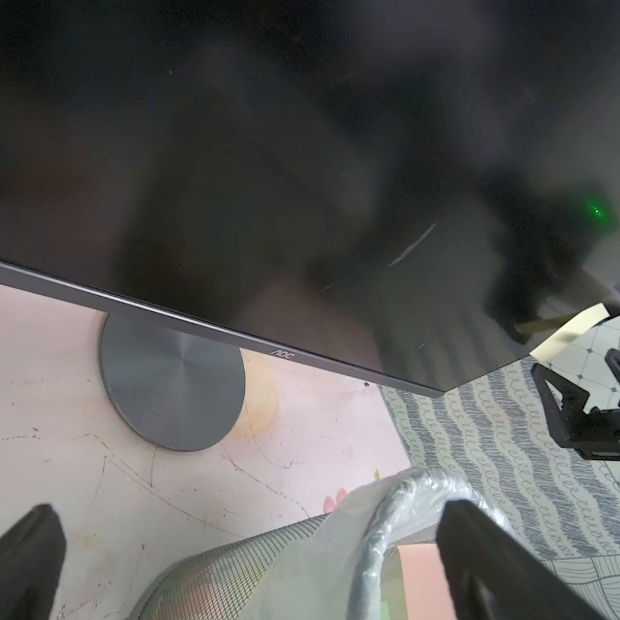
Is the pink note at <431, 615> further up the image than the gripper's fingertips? No.
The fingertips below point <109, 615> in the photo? No.
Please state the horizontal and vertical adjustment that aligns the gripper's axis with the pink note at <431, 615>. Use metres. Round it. For the TCP to aim directly at the pink note at <431, 615>, the required in-plane correction is 0.13 m right and 0.23 m down.
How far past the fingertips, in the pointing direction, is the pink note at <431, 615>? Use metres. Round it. For the fingertips to be even with the pink note at <431, 615>, the arm must advance 0.10 m.
